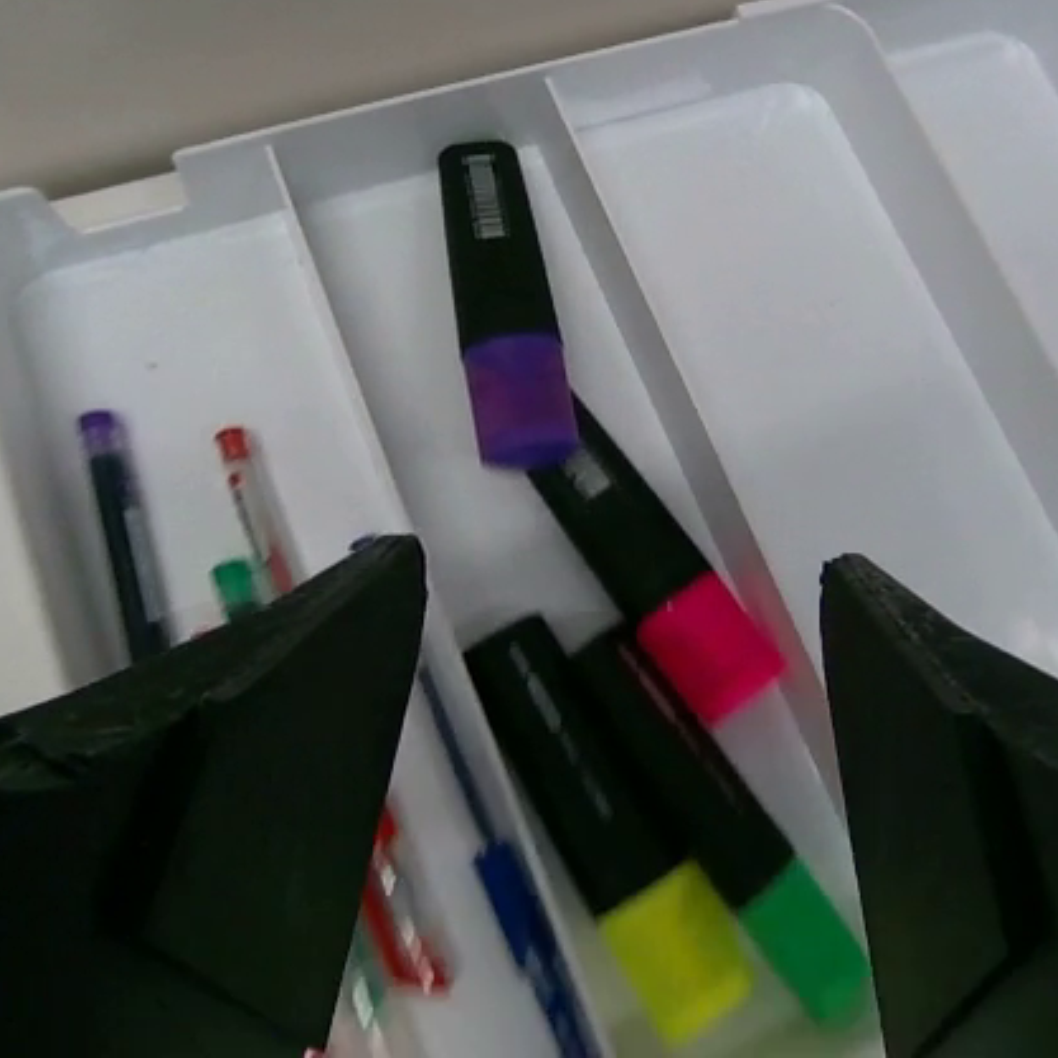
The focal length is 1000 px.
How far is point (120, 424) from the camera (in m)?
0.26
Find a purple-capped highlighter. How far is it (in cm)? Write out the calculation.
Position in the image: (513, 359)
Endpoints: (457, 313), (552, 297)
Span in pixels = √((552 − 457)² + (313 − 297)²) = 96 px
True span ≈ 2.6 cm
Depth = focal length × true span / span in pixels = 1000 × 2.6 / 96 = 27.1 cm
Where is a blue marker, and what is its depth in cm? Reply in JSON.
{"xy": [518, 912], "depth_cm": 23.6}
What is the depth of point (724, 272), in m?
0.31
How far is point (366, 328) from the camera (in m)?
0.28
